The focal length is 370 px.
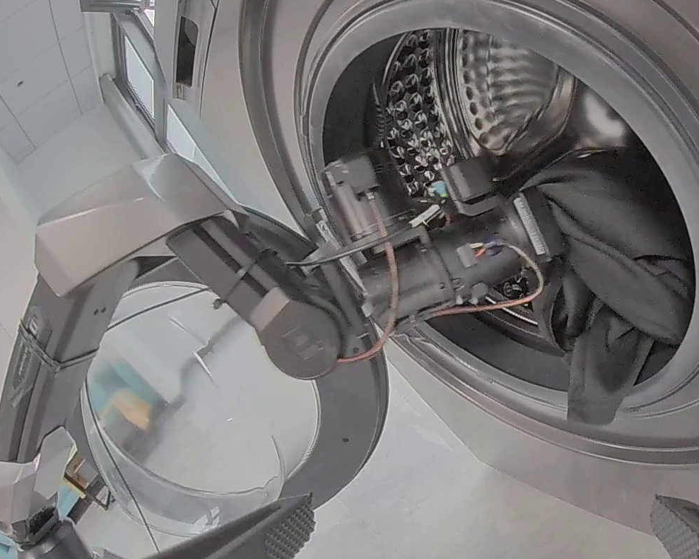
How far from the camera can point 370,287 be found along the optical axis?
239mm

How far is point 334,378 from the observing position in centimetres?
41.5

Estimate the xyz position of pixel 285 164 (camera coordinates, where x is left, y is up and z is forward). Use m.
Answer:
(0.063, 0.109, 0.358)

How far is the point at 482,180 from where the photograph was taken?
0.237 m

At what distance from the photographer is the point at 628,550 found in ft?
1.001

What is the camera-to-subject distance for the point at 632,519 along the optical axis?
30.4 centimetres

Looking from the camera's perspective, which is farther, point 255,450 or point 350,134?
point 255,450

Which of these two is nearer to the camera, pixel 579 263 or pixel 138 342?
pixel 579 263

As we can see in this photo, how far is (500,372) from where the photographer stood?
0.316 meters

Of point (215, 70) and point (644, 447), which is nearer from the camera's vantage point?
point (644, 447)

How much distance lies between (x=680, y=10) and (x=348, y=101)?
0.215 meters

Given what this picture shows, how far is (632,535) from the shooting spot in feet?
1.039

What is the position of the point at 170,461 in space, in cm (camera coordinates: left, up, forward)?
(24.3, -22.1, 44.2)

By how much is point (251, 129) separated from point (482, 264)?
25.4 cm

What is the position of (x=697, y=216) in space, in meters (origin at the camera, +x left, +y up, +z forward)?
(-0.127, 0.028, 0.097)

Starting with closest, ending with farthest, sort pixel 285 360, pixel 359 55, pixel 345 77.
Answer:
pixel 359 55
pixel 345 77
pixel 285 360

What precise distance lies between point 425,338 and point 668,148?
30.2cm

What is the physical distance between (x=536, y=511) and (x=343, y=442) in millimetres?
333

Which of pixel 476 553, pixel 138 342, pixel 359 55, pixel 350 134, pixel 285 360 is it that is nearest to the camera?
pixel 359 55

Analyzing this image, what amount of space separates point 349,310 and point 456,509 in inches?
20.84

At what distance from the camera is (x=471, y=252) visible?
0.764 feet

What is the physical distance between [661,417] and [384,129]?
31.4 cm

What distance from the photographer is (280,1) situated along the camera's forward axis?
0.683ft
